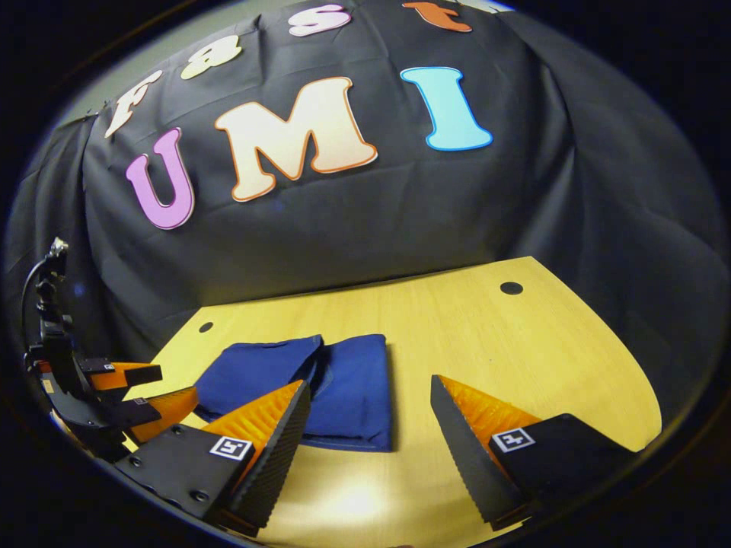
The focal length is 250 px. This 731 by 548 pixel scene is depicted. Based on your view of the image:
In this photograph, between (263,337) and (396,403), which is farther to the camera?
(263,337)

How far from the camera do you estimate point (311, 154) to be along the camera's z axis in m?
0.483

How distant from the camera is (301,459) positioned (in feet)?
0.833

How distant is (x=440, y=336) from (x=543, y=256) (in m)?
0.455

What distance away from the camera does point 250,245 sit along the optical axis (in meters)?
0.600

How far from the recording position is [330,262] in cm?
64.4

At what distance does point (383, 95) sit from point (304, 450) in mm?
769

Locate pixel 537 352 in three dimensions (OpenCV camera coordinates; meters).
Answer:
(0.315, 0.160, 0.347)

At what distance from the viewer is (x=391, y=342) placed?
472 millimetres

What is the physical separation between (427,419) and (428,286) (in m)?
0.395

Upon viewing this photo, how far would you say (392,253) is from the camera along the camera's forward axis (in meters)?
0.632

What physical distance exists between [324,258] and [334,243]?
0.055 m

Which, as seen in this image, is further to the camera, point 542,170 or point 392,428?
point 542,170

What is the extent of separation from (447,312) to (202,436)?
518mm

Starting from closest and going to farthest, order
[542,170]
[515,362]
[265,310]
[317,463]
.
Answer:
[317,463], [515,362], [542,170], [265,310]

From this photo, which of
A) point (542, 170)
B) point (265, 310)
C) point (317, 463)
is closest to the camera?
point (317, 463)

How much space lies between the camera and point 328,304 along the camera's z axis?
0.642m

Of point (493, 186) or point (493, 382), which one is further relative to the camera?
point (493, 186)

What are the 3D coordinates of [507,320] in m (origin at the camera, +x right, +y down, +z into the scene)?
(0.298, 0.109, 0.444)

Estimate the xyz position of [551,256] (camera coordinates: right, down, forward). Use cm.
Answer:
(55.3, -6.3, 57.4)

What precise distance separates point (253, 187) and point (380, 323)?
472mm

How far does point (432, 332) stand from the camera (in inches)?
18.49

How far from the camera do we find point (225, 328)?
0.624m
